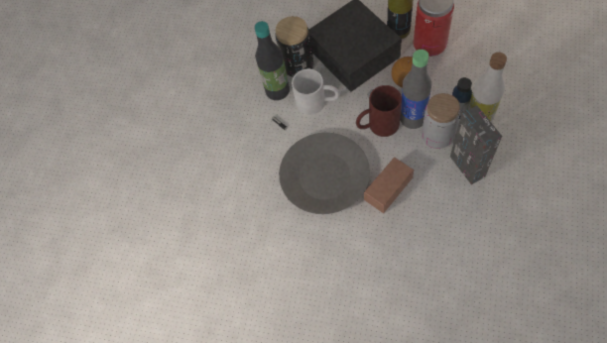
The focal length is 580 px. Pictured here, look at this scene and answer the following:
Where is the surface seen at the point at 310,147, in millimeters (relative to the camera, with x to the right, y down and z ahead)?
(17, -55, 1334)

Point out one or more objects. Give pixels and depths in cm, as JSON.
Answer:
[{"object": "mug", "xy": [308, 85], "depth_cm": 139.8}, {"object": "jar", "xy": [295, 45], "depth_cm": 132.7}, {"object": "bottle", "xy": [416, 91], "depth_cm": 121.3}]

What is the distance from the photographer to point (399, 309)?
3.817ft

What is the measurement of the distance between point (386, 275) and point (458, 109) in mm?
373

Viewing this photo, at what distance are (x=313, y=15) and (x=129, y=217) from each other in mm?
685

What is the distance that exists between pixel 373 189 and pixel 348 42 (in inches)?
14.63

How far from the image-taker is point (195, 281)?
1.235m

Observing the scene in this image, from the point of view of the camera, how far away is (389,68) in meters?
1.421

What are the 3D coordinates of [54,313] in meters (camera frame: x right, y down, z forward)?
(-0.530, 0.303, 1.236)

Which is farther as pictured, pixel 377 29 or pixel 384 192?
pixel 377 29

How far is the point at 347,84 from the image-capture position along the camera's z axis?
139.0 centimetres

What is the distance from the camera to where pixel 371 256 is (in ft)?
3.999

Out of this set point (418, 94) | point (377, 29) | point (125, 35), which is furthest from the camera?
point (125, 35)

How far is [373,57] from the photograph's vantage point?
4.435 feet

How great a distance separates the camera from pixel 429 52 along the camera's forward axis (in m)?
1.403

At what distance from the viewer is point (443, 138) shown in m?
1.265

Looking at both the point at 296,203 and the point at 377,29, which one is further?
the point at 377,29

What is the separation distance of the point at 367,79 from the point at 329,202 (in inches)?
13.06
